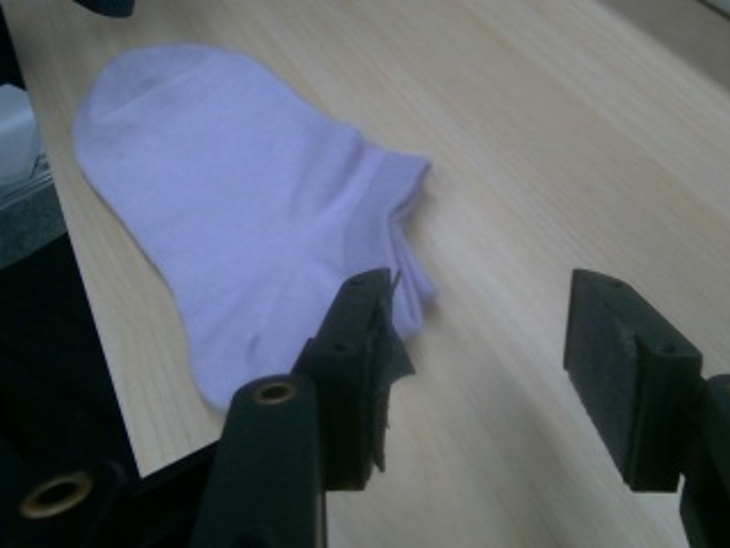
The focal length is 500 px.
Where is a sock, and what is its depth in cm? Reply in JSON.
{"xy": [258, 199], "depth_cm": 18.2}
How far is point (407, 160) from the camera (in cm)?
17.6
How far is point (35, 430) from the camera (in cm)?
25.6
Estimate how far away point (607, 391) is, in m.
0.08
